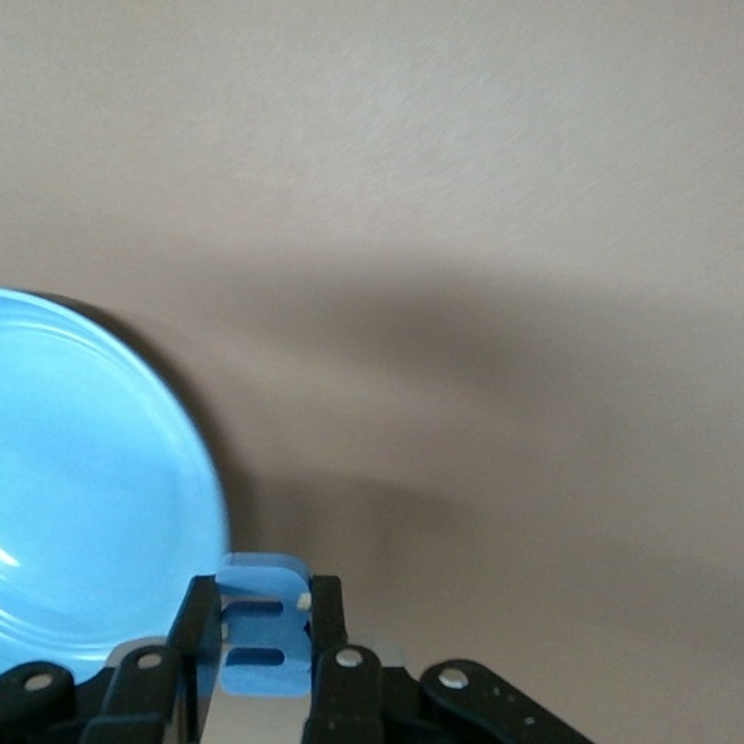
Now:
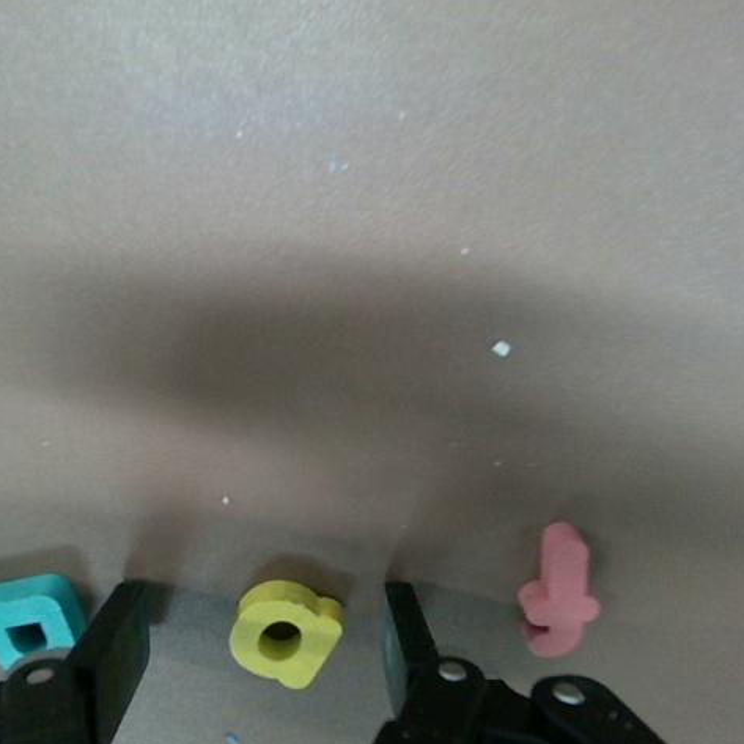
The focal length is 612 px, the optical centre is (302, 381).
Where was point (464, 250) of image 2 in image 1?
out of view
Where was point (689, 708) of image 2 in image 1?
out of view
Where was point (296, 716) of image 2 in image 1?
out of view
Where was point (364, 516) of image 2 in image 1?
out of view
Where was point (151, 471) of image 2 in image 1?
out of view
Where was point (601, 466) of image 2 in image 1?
out of view
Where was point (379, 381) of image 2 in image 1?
out of view
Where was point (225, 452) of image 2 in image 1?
out of view
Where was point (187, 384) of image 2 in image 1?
out of view
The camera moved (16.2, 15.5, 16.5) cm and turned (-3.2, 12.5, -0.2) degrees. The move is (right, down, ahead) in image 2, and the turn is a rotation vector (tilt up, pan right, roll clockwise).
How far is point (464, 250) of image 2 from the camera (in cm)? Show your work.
In image 1: out of view, so can't triangulate
Estimated depth ≈ 12.9 cm
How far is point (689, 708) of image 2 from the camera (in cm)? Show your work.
In image 1: out of view, so can't triangulate
Estimated depth ≈ 16.9 cm
